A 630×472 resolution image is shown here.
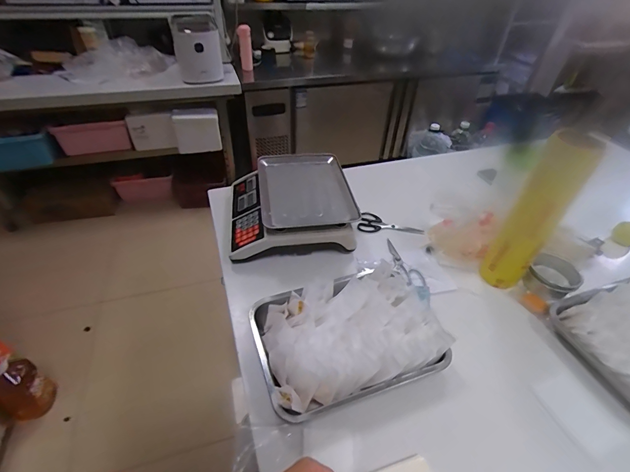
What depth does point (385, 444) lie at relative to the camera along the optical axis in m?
0.57

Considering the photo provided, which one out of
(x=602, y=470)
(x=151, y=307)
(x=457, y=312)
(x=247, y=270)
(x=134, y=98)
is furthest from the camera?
(x=134, y=98)

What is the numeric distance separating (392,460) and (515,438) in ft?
0.72

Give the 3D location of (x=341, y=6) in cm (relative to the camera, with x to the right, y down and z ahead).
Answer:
(17.0, -145.0, 216.1)

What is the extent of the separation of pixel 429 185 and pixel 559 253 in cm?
50.9

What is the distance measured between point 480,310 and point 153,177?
2533 millimetres

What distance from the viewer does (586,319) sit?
27.85 inches

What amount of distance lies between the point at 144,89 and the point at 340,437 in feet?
7.05

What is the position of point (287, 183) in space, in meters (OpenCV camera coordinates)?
(-0.076, -0.144, 0.946)

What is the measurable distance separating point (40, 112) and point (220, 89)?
124.1cm

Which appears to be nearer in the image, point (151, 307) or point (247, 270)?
point (247, 270)

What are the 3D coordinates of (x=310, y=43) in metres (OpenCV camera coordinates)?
(-0.025, -1.160, 2.066)

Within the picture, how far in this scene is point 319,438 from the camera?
57.6 centimetres

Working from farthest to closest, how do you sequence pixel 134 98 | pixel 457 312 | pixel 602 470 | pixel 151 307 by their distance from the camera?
pixel 134 98
pixel 151 307
pixel 457 312
pixel 602 470

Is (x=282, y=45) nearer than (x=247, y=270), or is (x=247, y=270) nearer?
(x=247, y=270)

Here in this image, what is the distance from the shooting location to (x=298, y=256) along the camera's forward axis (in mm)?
895

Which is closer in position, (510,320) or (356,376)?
(356,376)

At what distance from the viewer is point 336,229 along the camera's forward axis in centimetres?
85.0

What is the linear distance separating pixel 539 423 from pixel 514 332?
179 millimetres

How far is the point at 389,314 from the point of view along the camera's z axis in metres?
0.69

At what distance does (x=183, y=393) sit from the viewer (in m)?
1.87

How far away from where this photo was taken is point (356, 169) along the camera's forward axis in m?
1.28

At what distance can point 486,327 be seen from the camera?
0.72 meters
